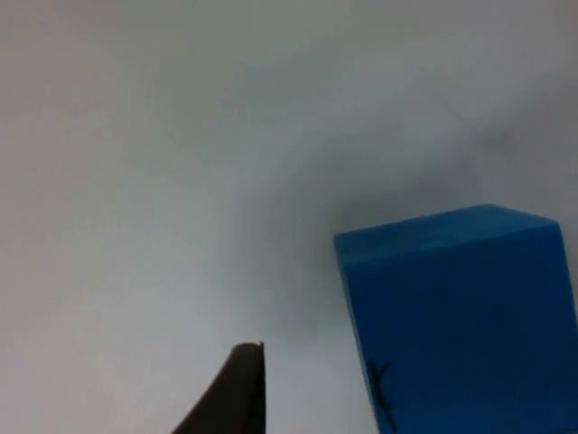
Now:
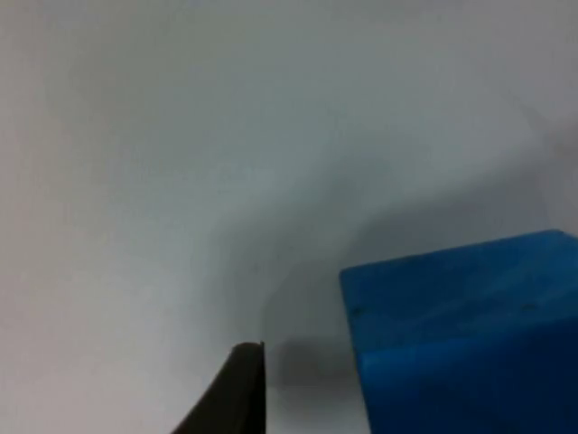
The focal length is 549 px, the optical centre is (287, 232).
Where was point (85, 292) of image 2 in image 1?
[148, 250]
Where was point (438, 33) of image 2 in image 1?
[404, 61]
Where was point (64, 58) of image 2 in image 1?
[137, 79]
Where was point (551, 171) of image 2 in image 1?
[488, 158]
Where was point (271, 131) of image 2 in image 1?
[286, 131]
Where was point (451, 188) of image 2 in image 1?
[416, 171]
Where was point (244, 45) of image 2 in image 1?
[266, 70]
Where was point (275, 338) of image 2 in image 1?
[289, 284]
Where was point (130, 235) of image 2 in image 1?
[182, 207]
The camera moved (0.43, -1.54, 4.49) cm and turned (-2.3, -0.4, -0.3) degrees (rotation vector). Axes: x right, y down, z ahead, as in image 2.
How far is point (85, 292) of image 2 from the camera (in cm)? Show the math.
Same point in image 1: (148, 250)
Lens distortion: small
Without the rotation = (148, 250) rotated by (2.3, 0.4, 0.3) degrees = (152, 227)
Parallax in x = 152 - 85 = 67 px
Pixels from centre = 152 - 287 = -135 px
Depth = (focal length · move right - pixels from centre · move ahead) / parallax = (549 · 0.43 - (-135) · 4.49) / 67 = (236.07 - (-606.15)) / 67 = 842.22 / 67 = 12.6 cm
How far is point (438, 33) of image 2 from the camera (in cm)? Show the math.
Same point in image 1: (404, 61)
Lens distortion: small
Without the rotation = (404, 61) rotated by (2.3, 0.4, 0.3) degrees = (411, 37)
Parallax in x = 411 - 438 = -27 px
Pixels from centre = 411 - 287 = 124 px
Depth = (focal length · move right - pixels from centre · move ahead) / parallax = (549 · 0.43 - 124 · 4.49) / (-27) = (236.07 - 556.76) / (-27) = -320.69 / (-27) = 11.9 cm
